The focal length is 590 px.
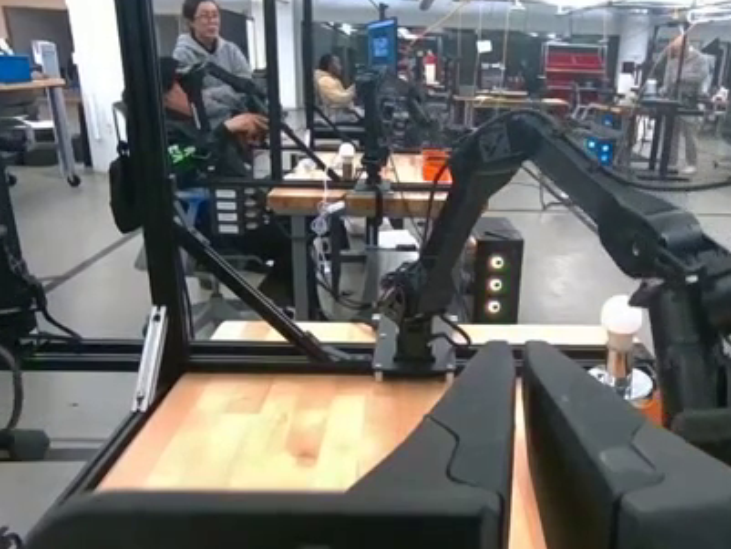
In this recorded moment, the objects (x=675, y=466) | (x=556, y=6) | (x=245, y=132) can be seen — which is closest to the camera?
(x=675, y=466)

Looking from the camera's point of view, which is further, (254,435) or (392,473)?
(254,435)

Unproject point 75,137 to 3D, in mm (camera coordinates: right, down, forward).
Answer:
(-2661, -1273, 5846)

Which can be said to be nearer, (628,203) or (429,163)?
(628,203)

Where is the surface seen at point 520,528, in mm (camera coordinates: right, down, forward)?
(164, 268, 604)

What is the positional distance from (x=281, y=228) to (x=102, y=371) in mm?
1457

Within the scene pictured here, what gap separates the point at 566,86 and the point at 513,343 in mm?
4601

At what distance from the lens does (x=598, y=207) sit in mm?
535

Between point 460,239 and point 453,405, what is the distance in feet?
2.295

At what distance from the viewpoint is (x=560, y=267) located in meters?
4.020

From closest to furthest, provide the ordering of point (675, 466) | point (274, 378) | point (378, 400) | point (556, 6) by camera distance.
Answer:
point (675, 466) → point (378, 400) → point (274, 378) → point (556, 6)

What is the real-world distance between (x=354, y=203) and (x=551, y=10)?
11.545 feet

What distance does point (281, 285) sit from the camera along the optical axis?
8.507 feet

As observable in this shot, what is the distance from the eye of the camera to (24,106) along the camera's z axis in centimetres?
561.7

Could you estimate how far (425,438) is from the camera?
0.221ft

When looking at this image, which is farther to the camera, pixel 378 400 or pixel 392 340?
pixel 392 340

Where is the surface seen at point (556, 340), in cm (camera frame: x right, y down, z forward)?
(33.5, 11.5, 99.4)

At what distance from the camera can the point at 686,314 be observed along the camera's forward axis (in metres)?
0.460

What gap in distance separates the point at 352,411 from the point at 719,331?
503 mm

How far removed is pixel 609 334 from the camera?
79.9 cm

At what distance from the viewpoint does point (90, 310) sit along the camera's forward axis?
327.4 centimetres

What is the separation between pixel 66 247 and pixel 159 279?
12.472 ft

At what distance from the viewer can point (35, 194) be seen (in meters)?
5.559
